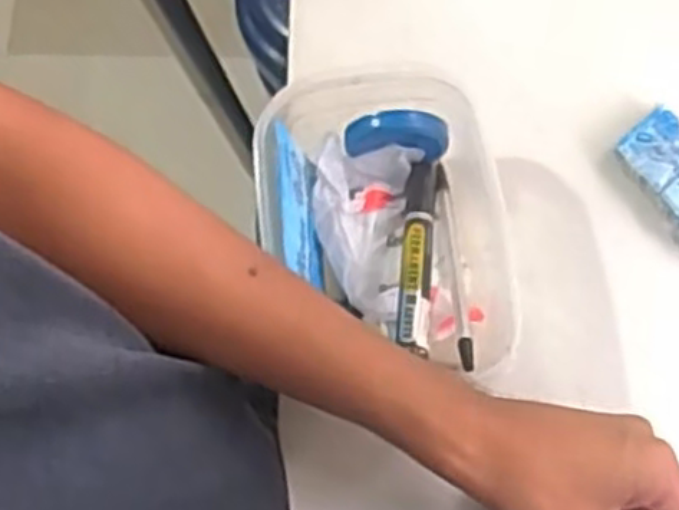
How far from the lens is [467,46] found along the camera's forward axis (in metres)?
0.582

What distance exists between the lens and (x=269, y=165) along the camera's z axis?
49.6cm

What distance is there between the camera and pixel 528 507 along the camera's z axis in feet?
1.323

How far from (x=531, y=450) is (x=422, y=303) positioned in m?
0.102

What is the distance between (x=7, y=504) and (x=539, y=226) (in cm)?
33.6

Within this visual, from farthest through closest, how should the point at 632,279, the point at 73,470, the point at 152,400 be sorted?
the point at 632,279 → the point at 152,400 → the point at 73,470

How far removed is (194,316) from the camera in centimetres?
40.4

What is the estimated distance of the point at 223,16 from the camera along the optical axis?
1.371 m

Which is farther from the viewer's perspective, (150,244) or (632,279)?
(632,279)

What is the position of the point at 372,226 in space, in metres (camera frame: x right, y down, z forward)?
(0.019, -0.015, 0.533)

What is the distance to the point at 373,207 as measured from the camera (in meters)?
0.538

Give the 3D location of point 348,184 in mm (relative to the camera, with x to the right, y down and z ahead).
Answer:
(6, -38, 538)

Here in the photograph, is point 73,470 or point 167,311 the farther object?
point 167,311

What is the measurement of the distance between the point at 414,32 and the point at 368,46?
0.029 m

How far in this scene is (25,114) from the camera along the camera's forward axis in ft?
1.304

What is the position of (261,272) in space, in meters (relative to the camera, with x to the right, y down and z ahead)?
(-0.030, 0.007, 0.410)

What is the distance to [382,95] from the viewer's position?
0.515 metres

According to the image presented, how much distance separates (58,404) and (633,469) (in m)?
0.233

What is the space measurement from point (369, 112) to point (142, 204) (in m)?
0.159

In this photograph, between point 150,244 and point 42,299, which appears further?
point 150,244

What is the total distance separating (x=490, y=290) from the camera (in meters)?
0.529

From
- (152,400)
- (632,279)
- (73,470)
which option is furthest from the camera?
(632,279)
